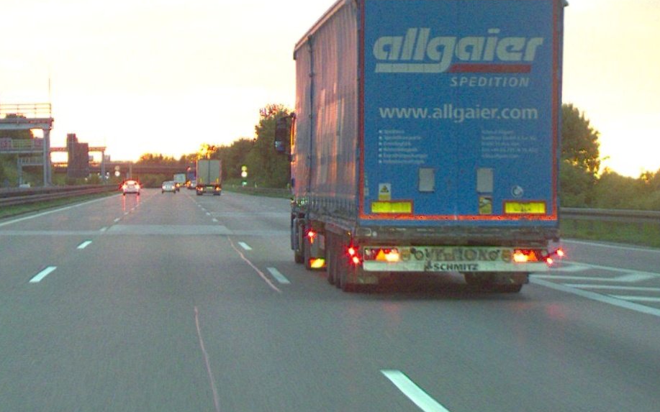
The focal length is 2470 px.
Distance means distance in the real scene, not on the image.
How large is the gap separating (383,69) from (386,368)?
1054cm

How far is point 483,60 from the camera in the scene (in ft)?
97.8

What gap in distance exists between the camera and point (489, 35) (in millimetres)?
29791

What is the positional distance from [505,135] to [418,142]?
41.6 inches

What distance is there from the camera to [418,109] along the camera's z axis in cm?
2970

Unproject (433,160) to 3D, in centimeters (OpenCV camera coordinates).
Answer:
(124, -54, 2981)

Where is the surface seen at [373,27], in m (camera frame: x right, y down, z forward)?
(0.56, -2.30, 32.08)

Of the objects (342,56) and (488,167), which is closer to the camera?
(488,167)

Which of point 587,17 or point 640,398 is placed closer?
point 640,398

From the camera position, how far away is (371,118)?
32.2 meters

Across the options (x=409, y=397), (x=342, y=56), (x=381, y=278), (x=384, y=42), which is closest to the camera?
(x=409, y=397)

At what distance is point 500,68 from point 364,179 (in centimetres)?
387

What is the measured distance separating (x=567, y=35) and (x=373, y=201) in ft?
11.6

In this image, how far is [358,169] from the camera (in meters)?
34.5

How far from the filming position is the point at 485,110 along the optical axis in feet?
97.6

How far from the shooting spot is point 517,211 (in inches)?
1175

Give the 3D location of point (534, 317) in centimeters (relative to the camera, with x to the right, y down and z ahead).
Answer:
(218, 119, 2656)

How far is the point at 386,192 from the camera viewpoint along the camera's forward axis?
29463 millimetres

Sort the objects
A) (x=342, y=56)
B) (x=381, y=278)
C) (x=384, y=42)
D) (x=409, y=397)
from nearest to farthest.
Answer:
1. (x=409, y=397)
2. (x=384, y=42)
3. (x=381, y=278)
4. (x=342, y=56)

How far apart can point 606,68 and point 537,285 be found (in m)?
3.95

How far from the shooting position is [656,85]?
29.8 metres

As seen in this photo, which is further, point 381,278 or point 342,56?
point 342,56

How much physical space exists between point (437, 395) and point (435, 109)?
12.6 metres
